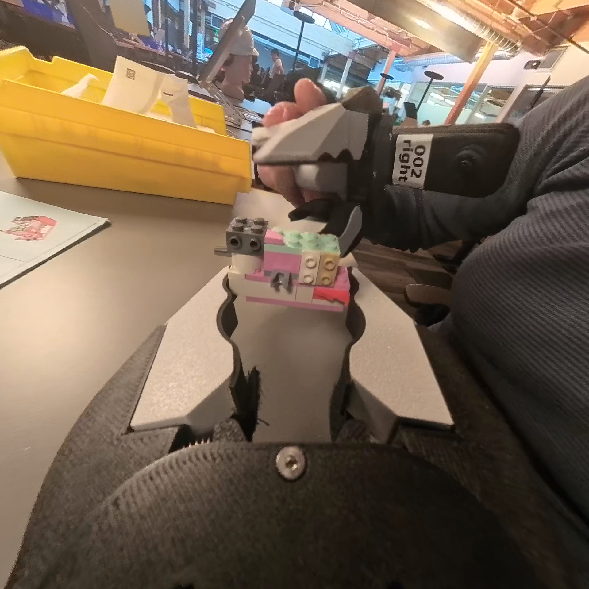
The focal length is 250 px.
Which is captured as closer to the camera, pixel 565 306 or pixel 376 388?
pixel 376 388

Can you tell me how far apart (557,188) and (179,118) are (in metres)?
0.48

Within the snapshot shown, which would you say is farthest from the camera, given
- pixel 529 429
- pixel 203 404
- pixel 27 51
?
pixel 27 51

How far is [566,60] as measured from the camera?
4.08m

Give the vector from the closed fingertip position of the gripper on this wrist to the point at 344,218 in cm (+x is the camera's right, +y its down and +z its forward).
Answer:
(3.6, -3.8, 2.3)

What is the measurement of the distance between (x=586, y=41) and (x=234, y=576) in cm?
736.6

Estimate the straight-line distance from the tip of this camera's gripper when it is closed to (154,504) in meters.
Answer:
0.12

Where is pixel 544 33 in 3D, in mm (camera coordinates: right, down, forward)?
(4234, -4421, 4182)

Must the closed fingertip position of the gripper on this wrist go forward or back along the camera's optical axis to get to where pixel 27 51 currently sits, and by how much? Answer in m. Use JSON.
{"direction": "forward", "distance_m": 0.194}

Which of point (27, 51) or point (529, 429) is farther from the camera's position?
point (27, 51)

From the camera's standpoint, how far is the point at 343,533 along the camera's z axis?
4.1cm

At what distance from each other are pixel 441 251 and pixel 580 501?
292.6 centimetres

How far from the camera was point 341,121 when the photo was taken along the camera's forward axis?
12.6 centimetres

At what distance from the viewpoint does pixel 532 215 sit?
0.23m

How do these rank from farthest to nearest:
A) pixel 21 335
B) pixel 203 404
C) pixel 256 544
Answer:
pixel 21 335, pixel 203 404, pixel 256 544

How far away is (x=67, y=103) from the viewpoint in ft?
0.85

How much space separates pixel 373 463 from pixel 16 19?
318.6 cm

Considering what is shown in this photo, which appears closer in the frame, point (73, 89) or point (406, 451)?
point (406, 451)

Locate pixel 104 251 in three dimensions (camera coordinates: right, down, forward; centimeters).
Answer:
(-18.7, -4.3, 24.3)

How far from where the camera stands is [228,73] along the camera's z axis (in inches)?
65.24

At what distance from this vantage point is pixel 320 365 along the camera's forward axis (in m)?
0.21

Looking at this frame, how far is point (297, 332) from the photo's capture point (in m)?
0.23

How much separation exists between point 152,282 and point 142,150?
203 mm

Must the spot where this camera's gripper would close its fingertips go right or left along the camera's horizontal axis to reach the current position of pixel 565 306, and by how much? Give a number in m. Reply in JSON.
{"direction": "right", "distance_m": 0.189}

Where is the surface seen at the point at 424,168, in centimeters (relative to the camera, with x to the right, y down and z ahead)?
(10.2, -9.9, 19.4)

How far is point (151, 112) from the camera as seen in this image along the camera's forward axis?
416mm

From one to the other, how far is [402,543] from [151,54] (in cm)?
545.3
